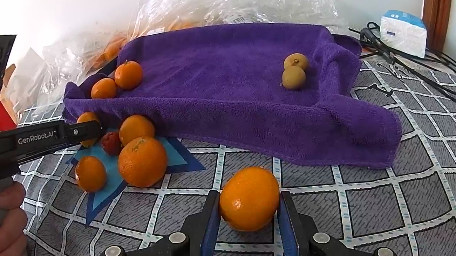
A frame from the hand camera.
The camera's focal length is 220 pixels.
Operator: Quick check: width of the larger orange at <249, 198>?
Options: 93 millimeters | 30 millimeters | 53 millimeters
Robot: 30 millimeters
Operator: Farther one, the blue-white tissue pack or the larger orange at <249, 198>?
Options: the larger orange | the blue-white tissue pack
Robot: the blue-white tissue pack
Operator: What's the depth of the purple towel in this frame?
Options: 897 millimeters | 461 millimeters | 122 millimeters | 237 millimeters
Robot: 237 millimeters
